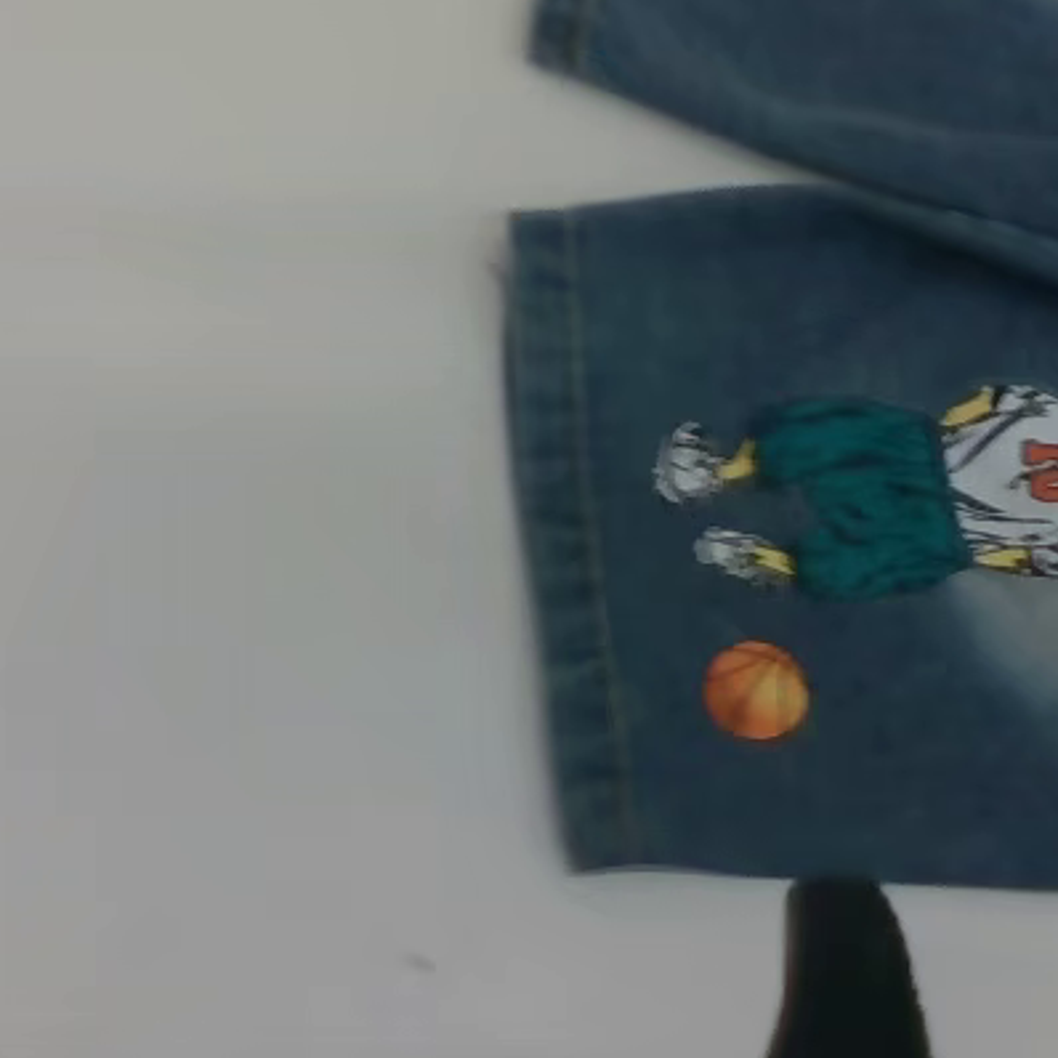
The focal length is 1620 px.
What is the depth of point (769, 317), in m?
0.436
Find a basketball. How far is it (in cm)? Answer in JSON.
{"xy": [756, 689], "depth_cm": 38.7}
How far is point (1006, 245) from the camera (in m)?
0.437
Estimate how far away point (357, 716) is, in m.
0.381
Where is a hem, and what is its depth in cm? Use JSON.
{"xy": [543, 336], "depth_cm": 42.9}
